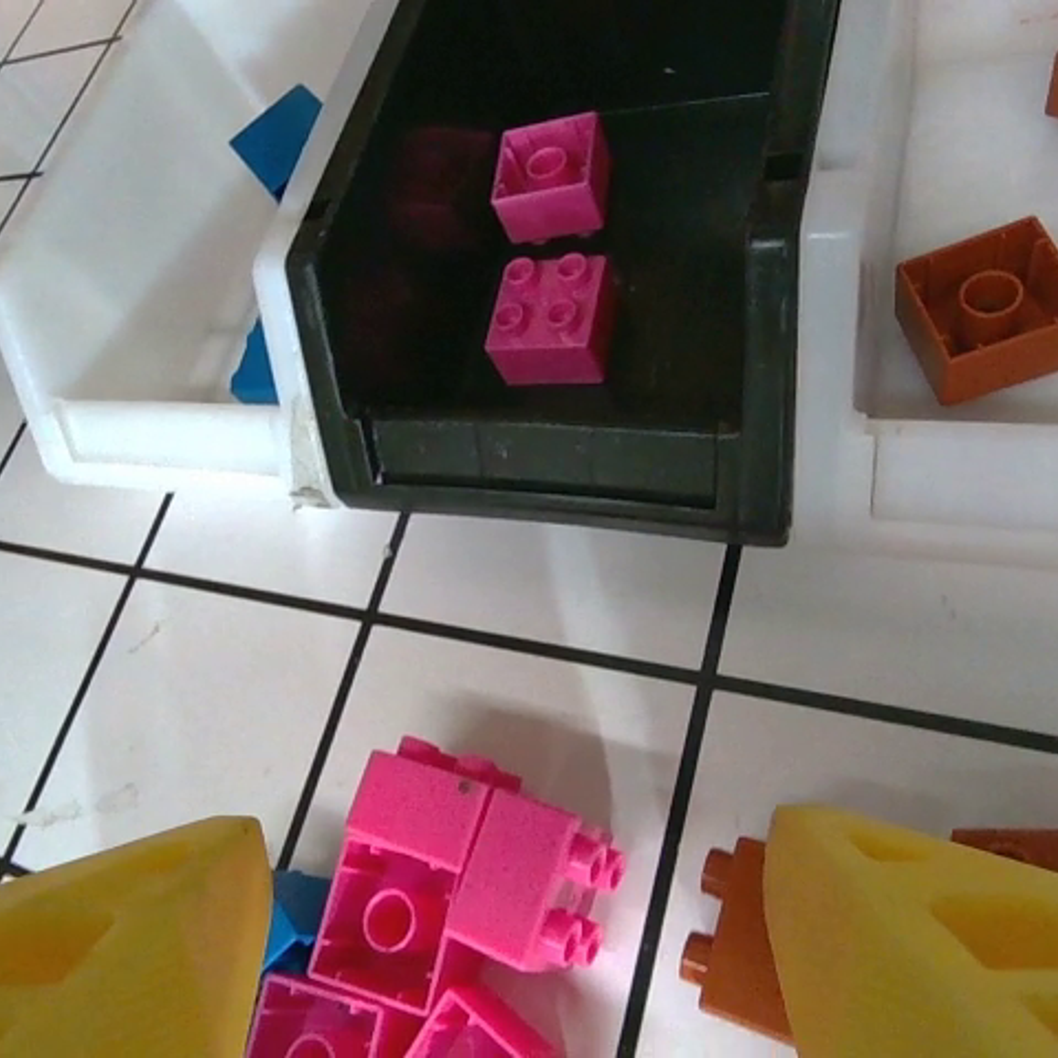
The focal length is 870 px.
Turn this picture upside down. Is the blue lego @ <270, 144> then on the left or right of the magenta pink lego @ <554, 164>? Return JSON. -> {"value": "right"}
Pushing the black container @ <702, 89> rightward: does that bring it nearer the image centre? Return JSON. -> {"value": "no"}
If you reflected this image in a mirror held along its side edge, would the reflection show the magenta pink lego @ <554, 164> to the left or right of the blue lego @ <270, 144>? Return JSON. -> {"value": "left"}
